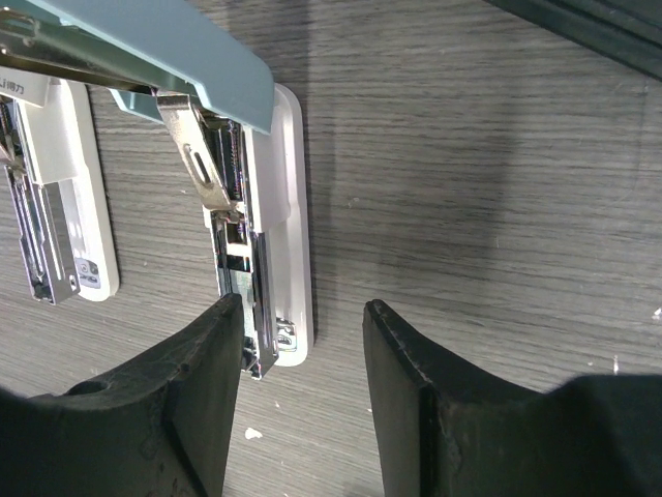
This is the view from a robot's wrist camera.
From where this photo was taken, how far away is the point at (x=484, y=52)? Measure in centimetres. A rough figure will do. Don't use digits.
twelve centimetres
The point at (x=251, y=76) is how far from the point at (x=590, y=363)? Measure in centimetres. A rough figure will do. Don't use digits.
thirteen centimetres
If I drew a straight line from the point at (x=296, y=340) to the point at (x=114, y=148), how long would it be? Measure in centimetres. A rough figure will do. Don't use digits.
eleven centimetres
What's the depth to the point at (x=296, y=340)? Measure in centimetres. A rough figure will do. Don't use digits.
seventeen centimetres
